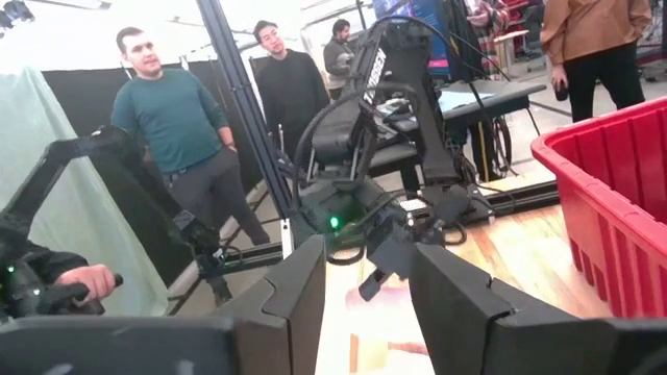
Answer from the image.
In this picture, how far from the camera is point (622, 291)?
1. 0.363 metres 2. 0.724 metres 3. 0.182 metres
1
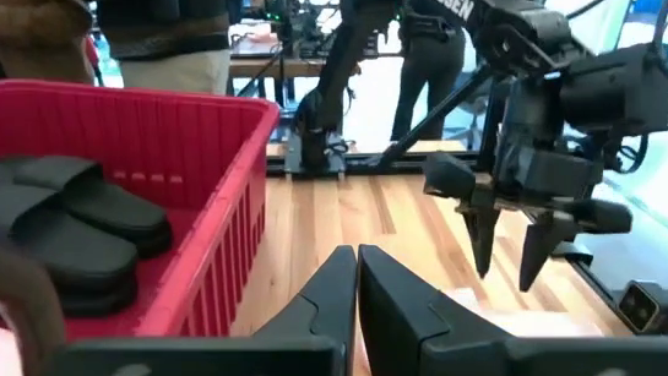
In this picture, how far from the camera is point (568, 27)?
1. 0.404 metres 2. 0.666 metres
1
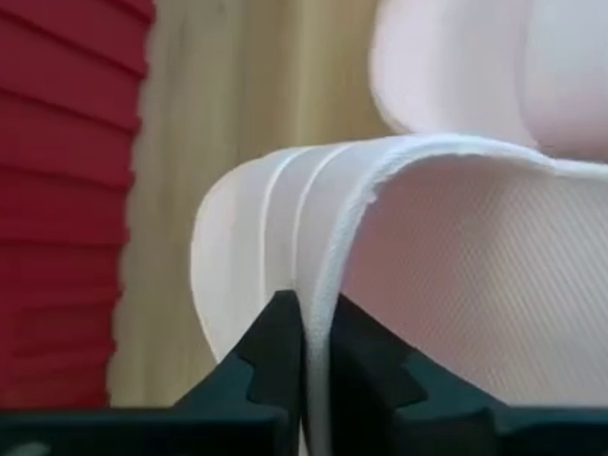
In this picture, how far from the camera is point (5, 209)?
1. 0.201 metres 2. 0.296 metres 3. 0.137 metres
1
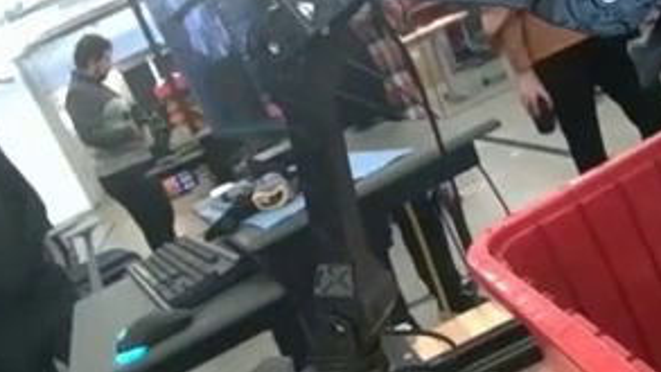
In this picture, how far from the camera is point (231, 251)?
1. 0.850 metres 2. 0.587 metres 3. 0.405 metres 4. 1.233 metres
4
